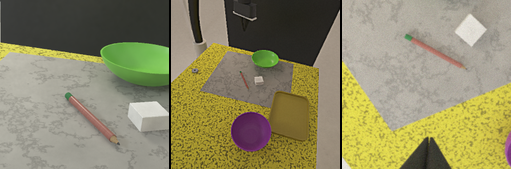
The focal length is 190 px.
Q1. the depth at the block located at (x=470, y=30)?
A. 14.6 centimeters B. 22.8 centimeters C. 35.4 centimeters
A1. C. 35.4 centimeters

Q2. Which object lies further away from the lens, point (x=406, y=110) or the pen located at (x=434, y=51)?
A. point (x=406, y=110) B. the pen located at (x=434, y=51)
A2. A. point (x=406, y=110)

Q3. Looking at this photo, what's the depth of point (x=363, y=26)?
A. 39.1 centimeters B. 81.9 centimeters
A3. A. 39.1 centimeters

Q4. Is point (x=439, y=58) in excess of 20 centimeters from the lens?
A. Yes B. No
A4. A. Yes

Q5. What's the distance to point (x=372, y=51) from the camera position?
A. 73.6 centimeters B. 22.7 centimeters C. 40.8 centimeters
A5. C. 40.8 centimeters

